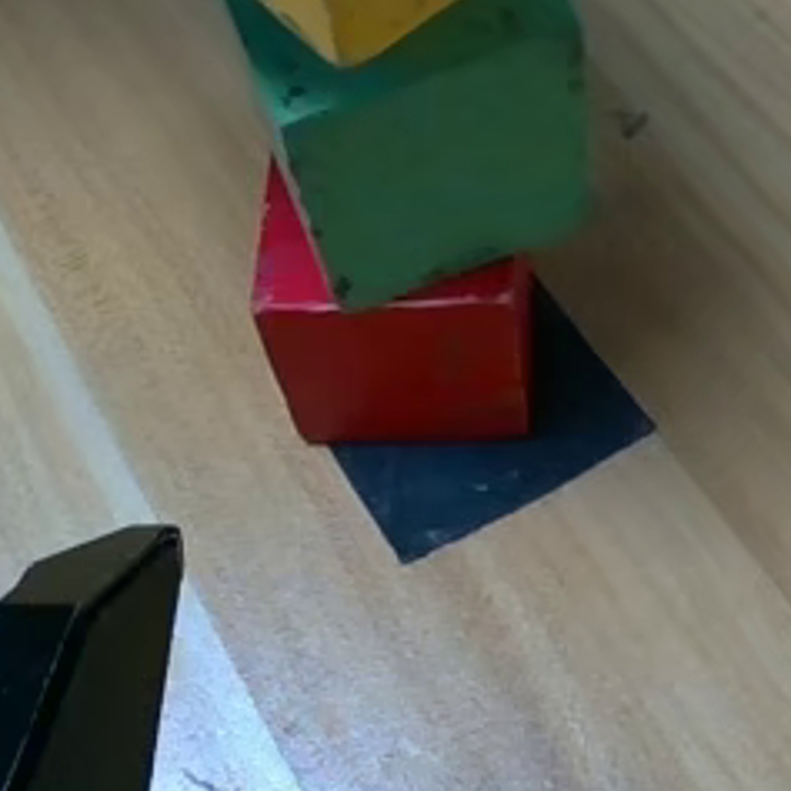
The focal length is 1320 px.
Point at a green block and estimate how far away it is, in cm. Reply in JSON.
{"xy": [435, 161], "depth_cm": 17.7}
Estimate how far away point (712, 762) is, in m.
0.191
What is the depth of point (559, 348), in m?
0.229
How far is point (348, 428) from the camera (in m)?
0.221
